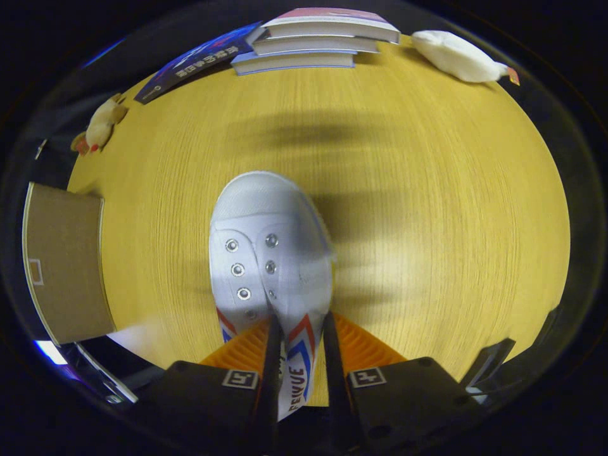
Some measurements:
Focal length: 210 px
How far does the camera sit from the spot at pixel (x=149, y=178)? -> Its depth is about 216 mm.
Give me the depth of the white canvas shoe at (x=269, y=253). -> Estimated at 123 mm.
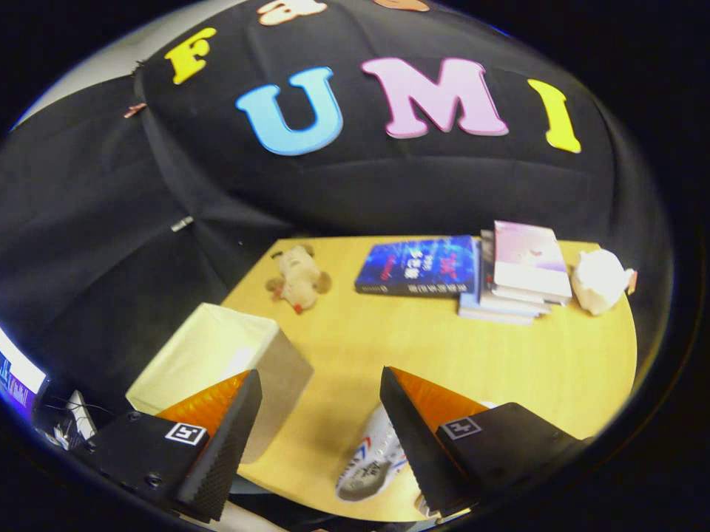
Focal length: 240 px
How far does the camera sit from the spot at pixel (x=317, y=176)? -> Its depth is about 726 mm.
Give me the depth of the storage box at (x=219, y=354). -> Estimated at 417 mm.
